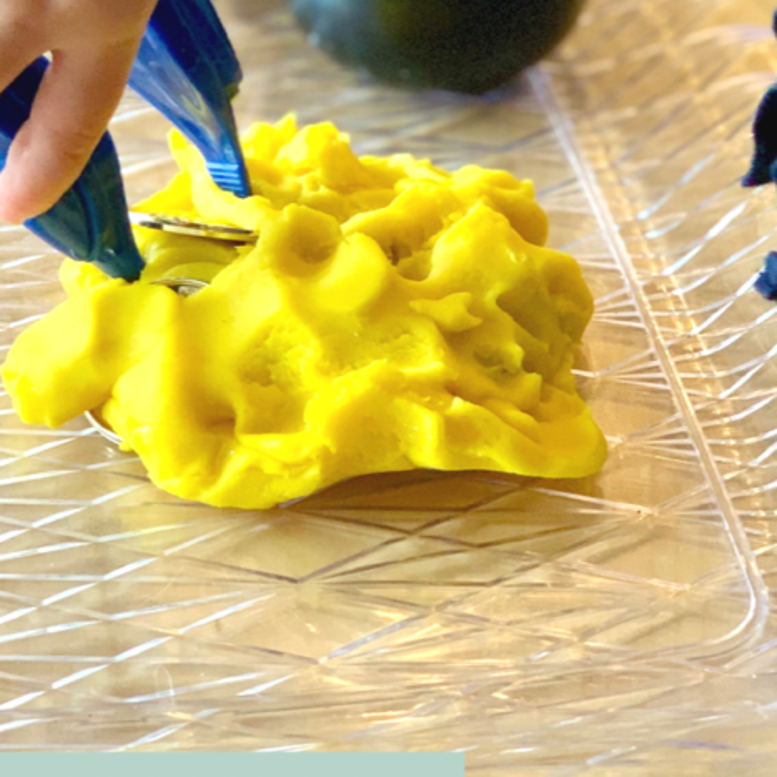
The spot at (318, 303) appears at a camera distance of 587 millimeters.
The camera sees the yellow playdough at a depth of 585 millimeters.
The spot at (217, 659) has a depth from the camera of 551 millimeters.
